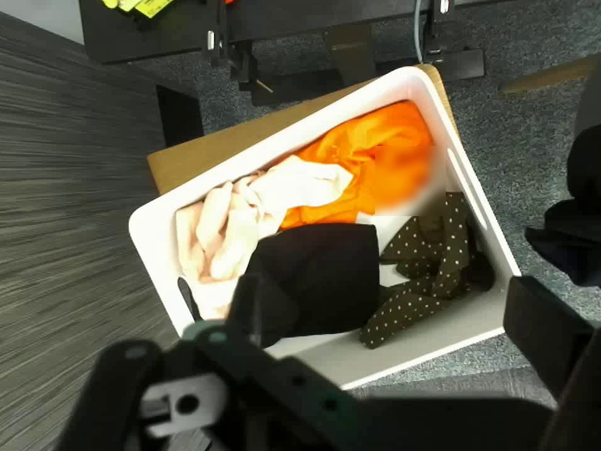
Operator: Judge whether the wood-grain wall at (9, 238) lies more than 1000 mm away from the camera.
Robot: no
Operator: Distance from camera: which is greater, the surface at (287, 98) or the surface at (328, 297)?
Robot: surface at (287, 98)
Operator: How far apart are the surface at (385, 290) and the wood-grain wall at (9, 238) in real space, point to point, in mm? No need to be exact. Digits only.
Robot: 546
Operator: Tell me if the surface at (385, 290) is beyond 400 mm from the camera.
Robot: yes
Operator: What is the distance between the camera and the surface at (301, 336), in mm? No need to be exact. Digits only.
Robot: 650
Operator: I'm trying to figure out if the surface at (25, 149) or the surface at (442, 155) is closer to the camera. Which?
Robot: surface at (442, 155)
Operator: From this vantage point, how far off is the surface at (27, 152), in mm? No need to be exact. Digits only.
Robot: 719
